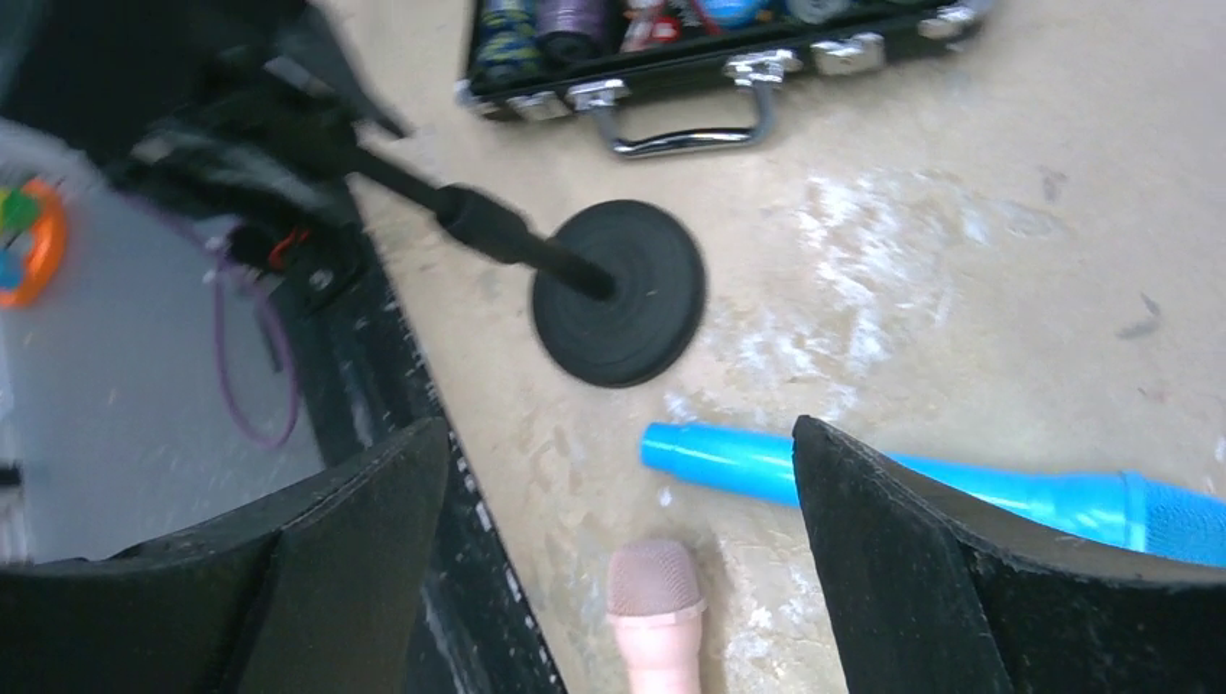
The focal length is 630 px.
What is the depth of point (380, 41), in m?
0.502
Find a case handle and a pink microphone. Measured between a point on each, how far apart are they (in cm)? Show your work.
Case handle: at (755, 71), depth ≈ 31.6 cm
Pink microphone: at (657, 603), depth ≈ 29.1 cm
Gap across the image ≈ 26.4 cm
Depth gap = 31.6 − 29.1 = 2.5 cm
Distance = √(gap across the image² + depth gap²) = √(26.4² + 2.5²) = 26.5 cm
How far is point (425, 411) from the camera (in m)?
0.422
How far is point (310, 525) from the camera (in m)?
0.084
